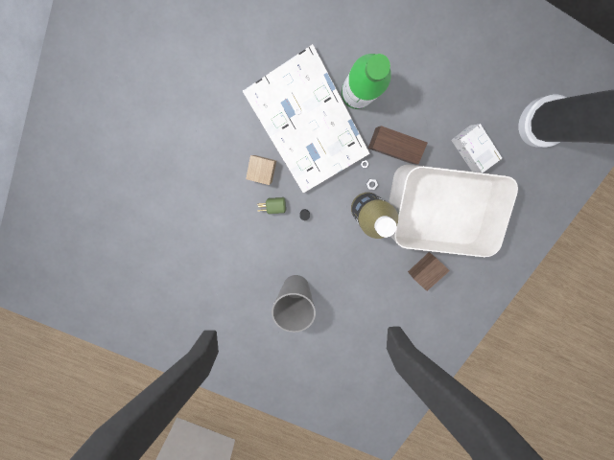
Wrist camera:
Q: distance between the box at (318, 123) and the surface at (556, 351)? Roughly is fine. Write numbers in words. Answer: one hundred eighty-five centimetres
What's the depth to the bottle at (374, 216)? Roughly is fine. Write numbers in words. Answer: forty-six centimetres
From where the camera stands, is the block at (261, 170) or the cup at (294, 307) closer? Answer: the block
